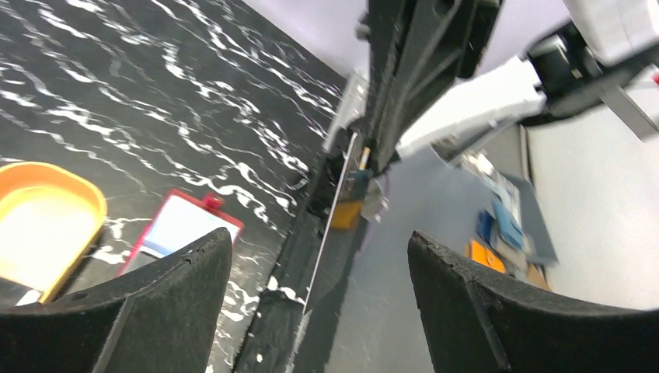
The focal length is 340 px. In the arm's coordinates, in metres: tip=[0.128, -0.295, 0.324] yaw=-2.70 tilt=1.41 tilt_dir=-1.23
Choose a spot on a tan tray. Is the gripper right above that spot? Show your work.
Tan tray: at (54, 205)
Where the gripper would land: (173, 315)
Gap right in the image ≈ -0.144 m
Gap up in the image ≈ 0.100 m
Image right, in the arm's axes = (cos(yaw), sin(yaw)) = (cos(-2.70), sin(-2.70)) = (-0.904, -0.427)
Image up, in the arm's axes = (-sin(yaw), cos(yaw)) = (0.427, -0.904)
Move = gap right * image right + gap up * image up = -0.144 * (-0.904, -0.427) + 0.100 * (0.427, -0.904) = (0.173, -0.029) m
Target = tip + move = (0.128, -0.295) + (0.173, -0.029) = (0.301, -0.324) m
Length of the move = sqrt(0.173^2 + (-0.029)^2) = 0.175 m
Lined up (within 0.02 m)? 0.175 >= 0.02, so no
